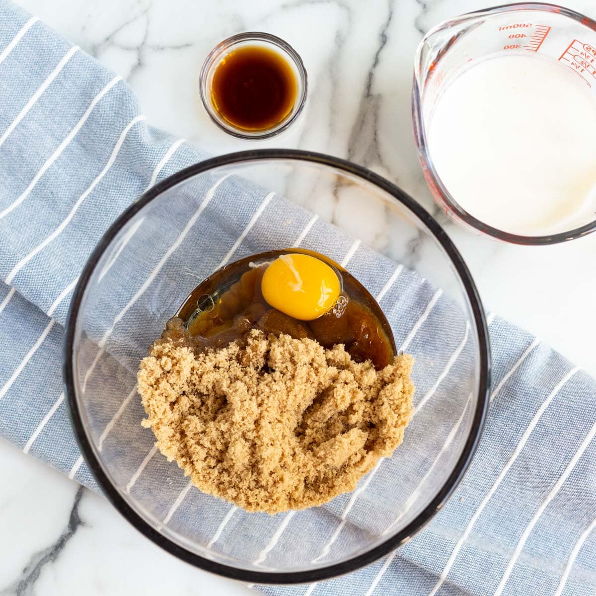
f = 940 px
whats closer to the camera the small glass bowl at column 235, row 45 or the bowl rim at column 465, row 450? bowl rim
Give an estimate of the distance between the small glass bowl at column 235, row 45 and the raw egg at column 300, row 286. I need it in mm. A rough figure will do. 172
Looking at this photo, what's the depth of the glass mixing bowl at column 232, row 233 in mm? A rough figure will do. 560
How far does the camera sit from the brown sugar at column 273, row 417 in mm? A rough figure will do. 500
